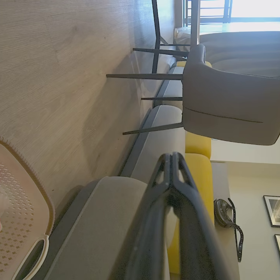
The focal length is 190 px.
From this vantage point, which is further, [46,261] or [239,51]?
[239,51]

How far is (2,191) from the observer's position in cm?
48.6

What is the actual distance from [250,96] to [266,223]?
2165mm

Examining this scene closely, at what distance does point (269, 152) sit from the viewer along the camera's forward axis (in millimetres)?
2536

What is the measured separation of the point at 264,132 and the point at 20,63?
1.044 meters

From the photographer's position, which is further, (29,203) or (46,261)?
(46,261)

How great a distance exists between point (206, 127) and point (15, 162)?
903 mm

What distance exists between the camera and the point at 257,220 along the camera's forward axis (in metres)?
2.252

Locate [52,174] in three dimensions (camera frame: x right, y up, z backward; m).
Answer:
(-0.301, -0.121, -0.734)

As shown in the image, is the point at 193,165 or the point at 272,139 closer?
the point at 272,139

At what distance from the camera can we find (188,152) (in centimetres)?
221.6

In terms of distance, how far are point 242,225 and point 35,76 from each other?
2.621 m

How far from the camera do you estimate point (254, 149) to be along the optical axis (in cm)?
259.0

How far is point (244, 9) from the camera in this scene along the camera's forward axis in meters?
3.032

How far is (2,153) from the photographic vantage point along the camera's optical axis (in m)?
0.419

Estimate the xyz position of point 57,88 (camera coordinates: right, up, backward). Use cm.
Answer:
(-28.9, 18.5, -73.4)

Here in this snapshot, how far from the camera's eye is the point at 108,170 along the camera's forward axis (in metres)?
1.132
